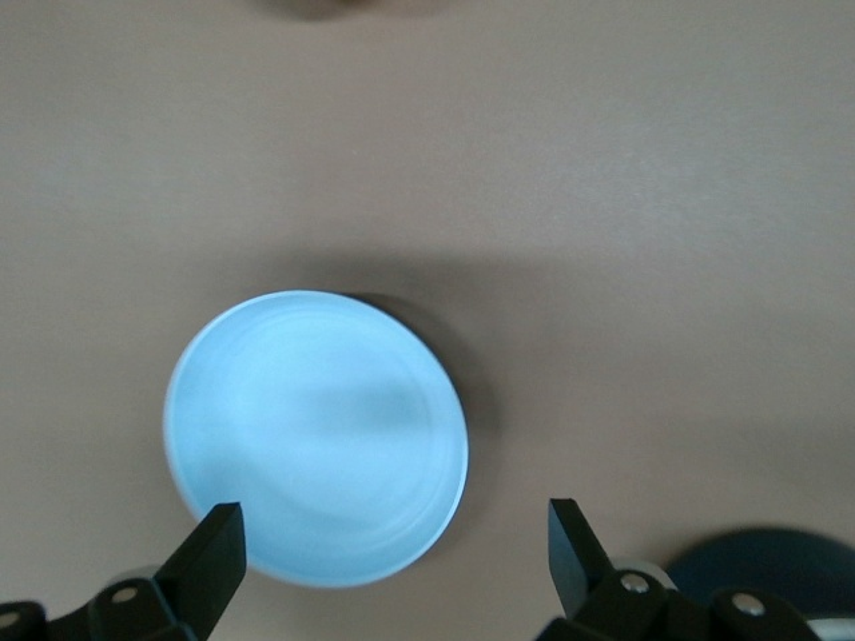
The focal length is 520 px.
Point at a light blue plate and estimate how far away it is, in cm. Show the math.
Position in the image: (313, 414)
Edges: (199, 332), (436, 540)
Apparent span = √((436 − 199)² + (540 − 332)²) = 315 px
Actual span ≈ 19.4 cm
Depth = focal length × actual span / apparent span = 520 × 19.4 / 315 = 32.0 cm
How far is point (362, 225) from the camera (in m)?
0.324
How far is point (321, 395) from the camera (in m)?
0.341
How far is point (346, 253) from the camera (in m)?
0.329
